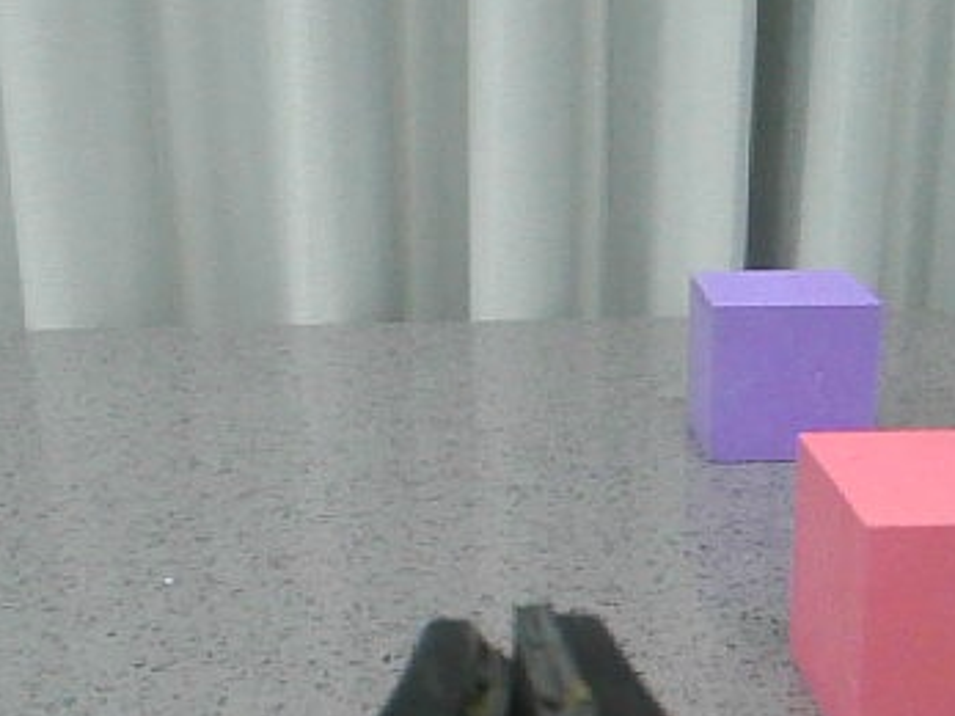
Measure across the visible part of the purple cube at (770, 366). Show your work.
Actual size ≈ 6.9 cm
Opposite edges: (689, 366), (879, 366)
Apparent size = 879 - 689 = 190 px
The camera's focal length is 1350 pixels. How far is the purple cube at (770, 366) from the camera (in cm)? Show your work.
Depth = focal length · actual size / apparent size = 1350 · 6.9 / 190 = 49.0 cm
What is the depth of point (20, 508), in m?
0.46
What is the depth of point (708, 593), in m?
0.39
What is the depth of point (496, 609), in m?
0.38
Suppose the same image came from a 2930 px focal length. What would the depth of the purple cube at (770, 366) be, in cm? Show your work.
Depth = focal length · actual size / apparent size = 2930 · 6.9 / 190 = 106.4 cm
